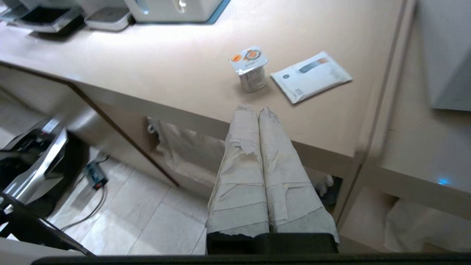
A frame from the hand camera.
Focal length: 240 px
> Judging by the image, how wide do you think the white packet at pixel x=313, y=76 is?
123 mm
